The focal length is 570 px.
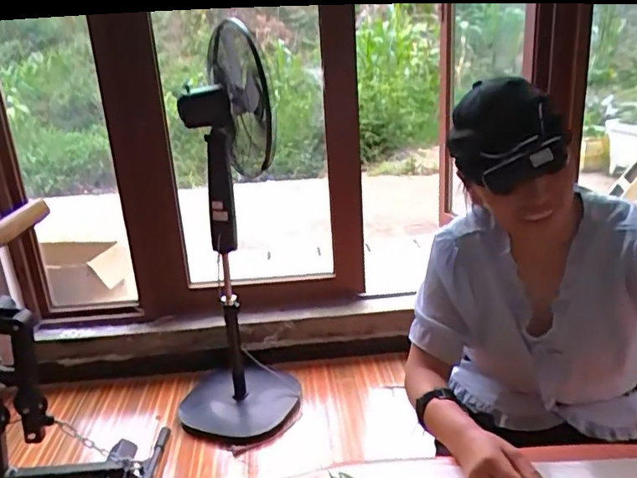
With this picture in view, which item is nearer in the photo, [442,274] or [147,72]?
[442,274]

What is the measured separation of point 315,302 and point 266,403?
56.5 centimetres

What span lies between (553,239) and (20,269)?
2.062m

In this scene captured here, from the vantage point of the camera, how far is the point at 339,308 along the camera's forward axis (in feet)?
8.015

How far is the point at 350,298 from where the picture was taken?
2.470 metres

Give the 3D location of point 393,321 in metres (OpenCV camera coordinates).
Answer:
(0.322, 0.355, 2.436)

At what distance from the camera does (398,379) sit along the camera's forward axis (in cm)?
220.1

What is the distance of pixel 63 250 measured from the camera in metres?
2.560

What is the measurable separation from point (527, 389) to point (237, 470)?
3.660 ft

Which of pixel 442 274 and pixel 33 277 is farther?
pixel 33 277

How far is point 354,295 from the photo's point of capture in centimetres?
245.9

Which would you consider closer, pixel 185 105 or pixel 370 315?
pixel 185 105

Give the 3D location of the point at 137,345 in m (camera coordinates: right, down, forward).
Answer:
(-0.751, 0.439, 2.348)

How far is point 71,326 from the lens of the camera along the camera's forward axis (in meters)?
2.396

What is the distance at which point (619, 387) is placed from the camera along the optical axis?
0.984 m

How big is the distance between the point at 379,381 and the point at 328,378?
205 millimetres

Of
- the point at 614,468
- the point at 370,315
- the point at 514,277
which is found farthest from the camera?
the point at 370,315

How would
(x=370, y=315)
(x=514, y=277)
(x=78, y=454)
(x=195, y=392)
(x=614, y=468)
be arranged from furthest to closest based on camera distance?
(x=370, y=315), (x=195, y=392), (x=78, y=454), (x=514, y=277), (x=614, y=468)

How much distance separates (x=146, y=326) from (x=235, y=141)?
96.6cm

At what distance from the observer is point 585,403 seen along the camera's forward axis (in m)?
0.991

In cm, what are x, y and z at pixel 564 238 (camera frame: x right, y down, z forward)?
(43.6, -0.1, 100.5)

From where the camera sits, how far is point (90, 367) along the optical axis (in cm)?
235.5

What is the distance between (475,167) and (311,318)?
1609 mm
